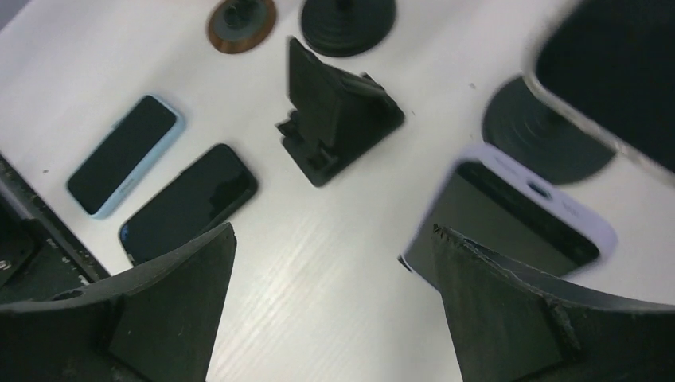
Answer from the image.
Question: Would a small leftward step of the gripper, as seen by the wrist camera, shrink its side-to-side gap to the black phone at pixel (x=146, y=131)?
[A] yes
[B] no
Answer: A

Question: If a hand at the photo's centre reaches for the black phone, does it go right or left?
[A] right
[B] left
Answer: B

